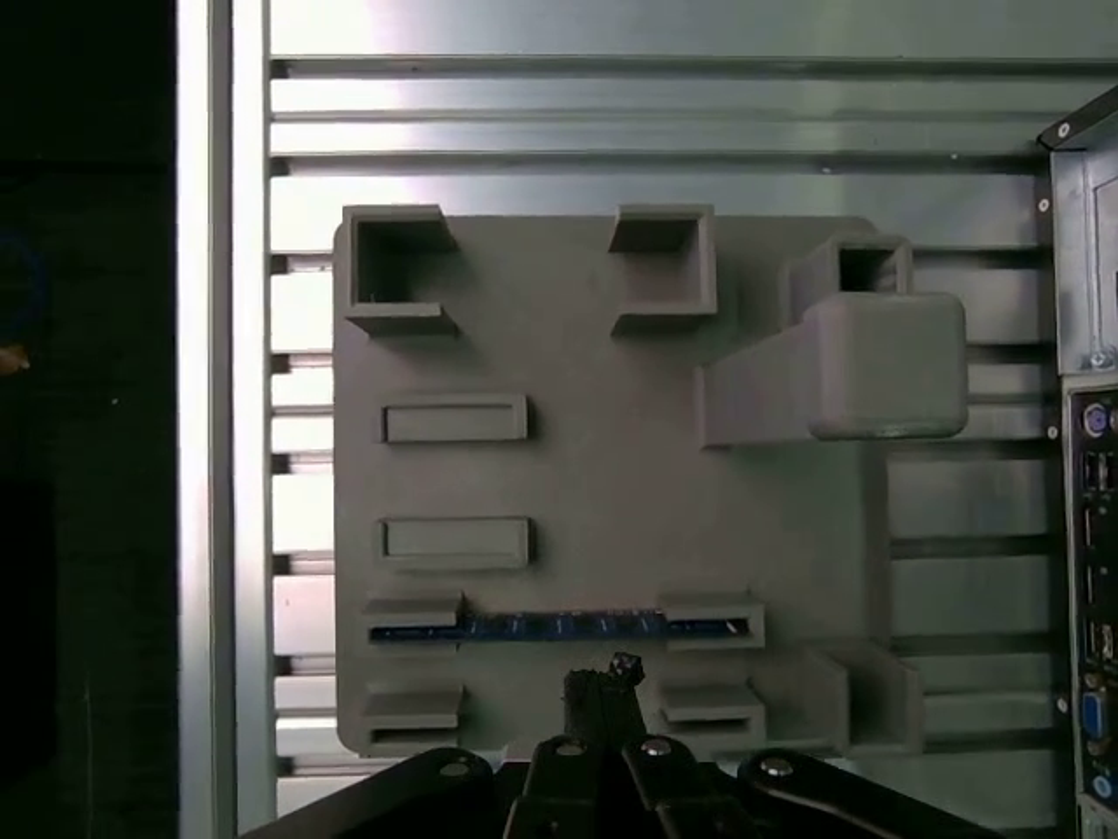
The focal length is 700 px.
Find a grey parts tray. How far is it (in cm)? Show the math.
Position in the image: (565, 388)
Edge pixels: (336, 481), (884, 481)
Span in pixels = 884 - 336 = 548 px
Real span ~ 21.7 cm
Depth = focal length * real span / span in pixels = 700 * 21.7 / 548 = 27.7 cm
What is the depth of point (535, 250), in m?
0.272
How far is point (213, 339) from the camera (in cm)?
27.5
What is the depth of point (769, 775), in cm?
11.0
